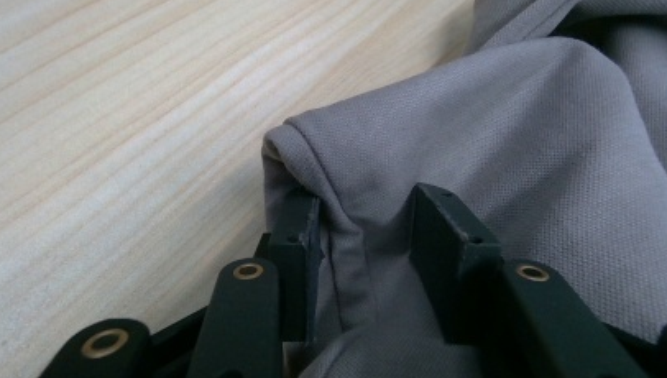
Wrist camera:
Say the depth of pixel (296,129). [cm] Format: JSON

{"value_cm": 8.3}

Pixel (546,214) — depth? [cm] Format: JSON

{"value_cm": 8.3}

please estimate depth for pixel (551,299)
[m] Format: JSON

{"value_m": 0.060}

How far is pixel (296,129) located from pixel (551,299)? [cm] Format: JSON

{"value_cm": 6.1}

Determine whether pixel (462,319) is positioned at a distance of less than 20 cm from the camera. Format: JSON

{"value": true}

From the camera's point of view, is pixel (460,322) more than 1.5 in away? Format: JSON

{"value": true}

